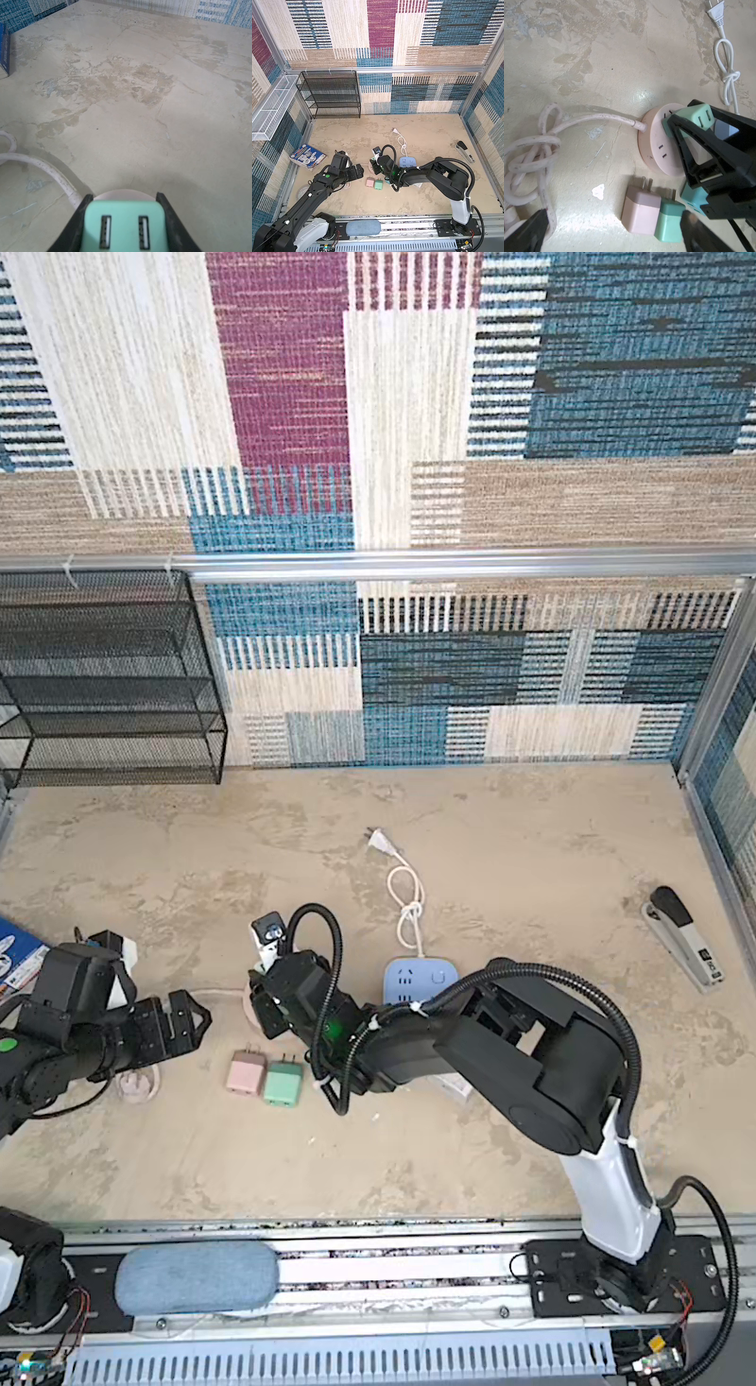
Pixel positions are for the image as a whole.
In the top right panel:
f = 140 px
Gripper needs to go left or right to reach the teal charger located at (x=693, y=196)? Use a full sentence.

To bring the tool in line with the teal charger located at (x=693, y=196), nudge it right.

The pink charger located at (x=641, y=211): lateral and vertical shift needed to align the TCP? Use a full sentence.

Aligning the claw with the pink charger located at (x=641, y=211) in the tool frame takes 0.034 metres right and 0.080 metres down.

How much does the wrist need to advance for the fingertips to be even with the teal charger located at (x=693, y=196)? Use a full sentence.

Along where the gripper points, the separation between its tips and the teal charger located at (x=693, y=196) is 0.081 metres.

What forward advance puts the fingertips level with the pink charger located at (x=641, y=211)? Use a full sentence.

The axial distance from the jaws to the pink charger located at (x=641, y=211) is 0.046 metres.

